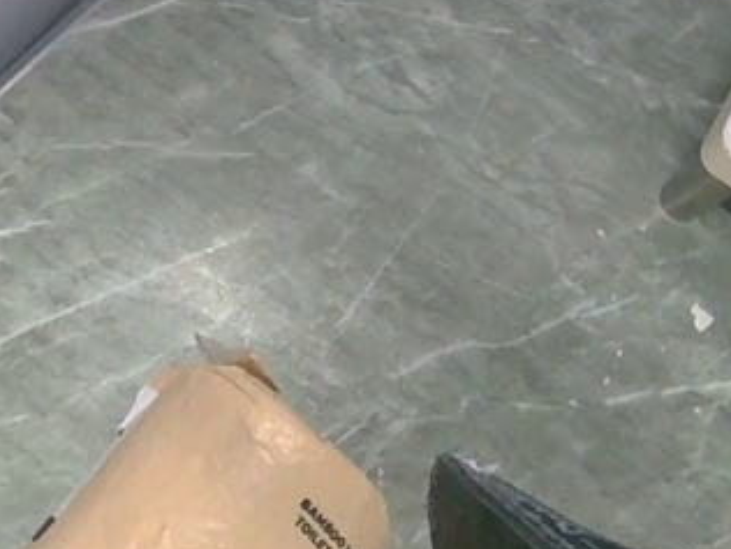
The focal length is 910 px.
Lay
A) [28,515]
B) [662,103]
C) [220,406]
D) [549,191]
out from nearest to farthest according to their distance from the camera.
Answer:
[220,406] < [28,515] < [549,191] < [662,103]

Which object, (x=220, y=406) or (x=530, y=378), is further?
(x=530, y=378)

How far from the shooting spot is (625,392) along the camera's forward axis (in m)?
0.449

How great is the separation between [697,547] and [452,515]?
333 mm

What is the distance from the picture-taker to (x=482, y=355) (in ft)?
1.430

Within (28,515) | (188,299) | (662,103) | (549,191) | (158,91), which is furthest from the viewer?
(662,103)

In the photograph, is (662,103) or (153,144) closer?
(153,144)

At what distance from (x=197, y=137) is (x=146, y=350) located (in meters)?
0.108

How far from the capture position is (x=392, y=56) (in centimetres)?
47.7

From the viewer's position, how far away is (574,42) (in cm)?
50.8

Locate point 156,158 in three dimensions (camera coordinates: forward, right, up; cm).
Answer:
(42.6, -9.9, 5.5)

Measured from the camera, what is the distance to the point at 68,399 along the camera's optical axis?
378mm

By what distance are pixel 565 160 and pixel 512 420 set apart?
5.43 inches

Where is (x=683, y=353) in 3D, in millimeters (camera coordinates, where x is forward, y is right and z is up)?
(464, 151, -39)

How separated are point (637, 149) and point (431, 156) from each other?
0.110 m

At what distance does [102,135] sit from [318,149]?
10.4cm

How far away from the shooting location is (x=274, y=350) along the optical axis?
0.410m

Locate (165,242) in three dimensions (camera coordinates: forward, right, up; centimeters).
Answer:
(41.3, -9.2, 1.5)

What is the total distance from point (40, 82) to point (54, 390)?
0.151 meters

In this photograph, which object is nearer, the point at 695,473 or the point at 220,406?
the point at 220,406

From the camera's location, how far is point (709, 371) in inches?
18.28

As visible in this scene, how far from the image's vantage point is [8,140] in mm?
410

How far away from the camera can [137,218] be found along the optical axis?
0.414m
